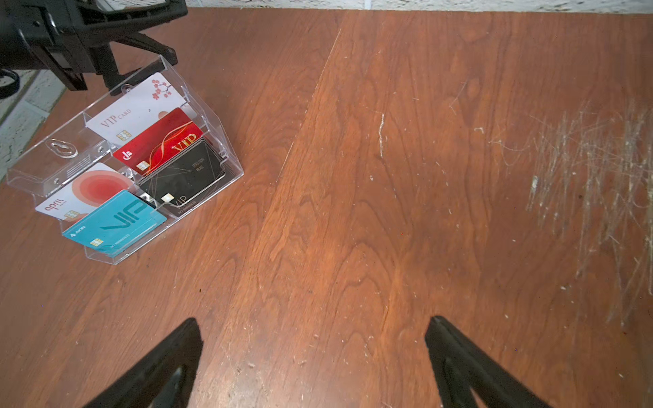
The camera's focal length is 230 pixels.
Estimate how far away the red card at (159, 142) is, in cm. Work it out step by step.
Real size ≈ 8.0 cm
Opposite edges: (128, 165), (191, 120)
Size in the image = √((191 − 128)² + (165 − 120)²) = 77 px
Distance from the camera = focal length × real size / size in the image = 230 × 8.0 / 77 = 23.9 cm
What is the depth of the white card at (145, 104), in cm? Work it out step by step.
Real size ≈ 8.5 cm
Opposite edges: (100, 135), (172, 86)
Size in the image = √((172 − 100)² + (135 − 86)²) = 87 px
Distance from the camera = focal length × real size / size in the image = 230 × 8.5 / 87 = 22.5 cm
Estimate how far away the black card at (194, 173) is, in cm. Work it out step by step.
Real size ≈ 8.7 cm
Opposite edges: (156, 201), (219, 156)
Size in the image = √((219 − 156)² + (201 − 156)²) = 77 px
Distance from the camera = focal length × real size / size in the image = 230 × 8.7 / 77 = 26.0 cm
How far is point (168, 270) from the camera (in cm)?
26.9
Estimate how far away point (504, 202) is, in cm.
20.7
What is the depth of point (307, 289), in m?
0.23
